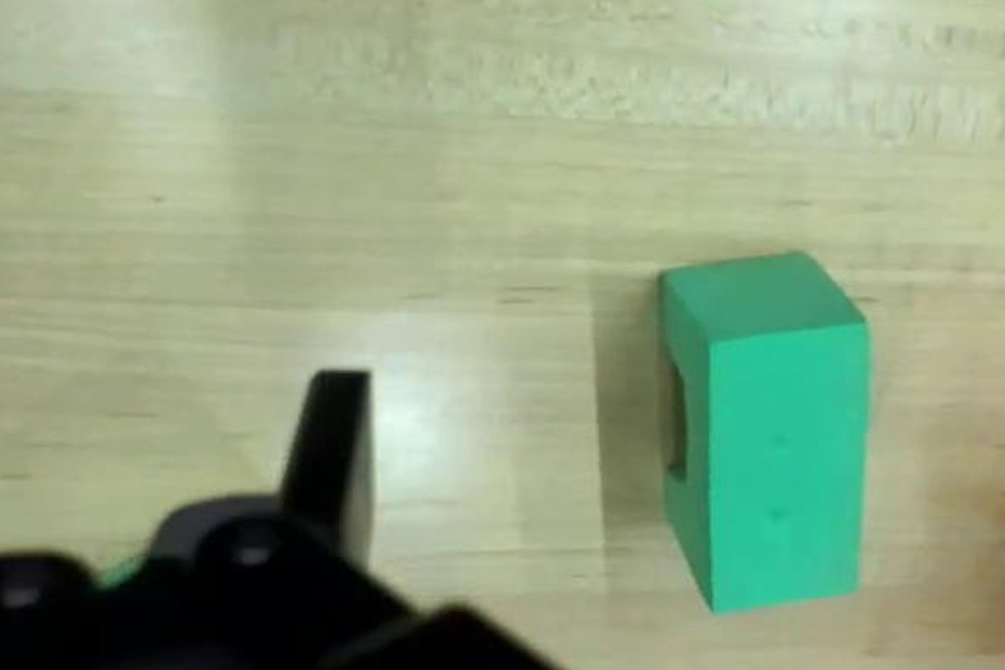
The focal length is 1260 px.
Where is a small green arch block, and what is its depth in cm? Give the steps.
Position in the image: (783, 463)
Edge pixels: (761, 255), (776, 603)
Size in pixels = sqrt((776 - 761)**2 + (603 - 255)**2) = 348 px
True size ~ 8.2 cm
Distance = focal length * true size / size in pixels = 1260 * 8.2 / 348 = 29.7 cm
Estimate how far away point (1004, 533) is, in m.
0.354
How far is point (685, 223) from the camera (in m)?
0.294
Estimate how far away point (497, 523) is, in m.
0.324
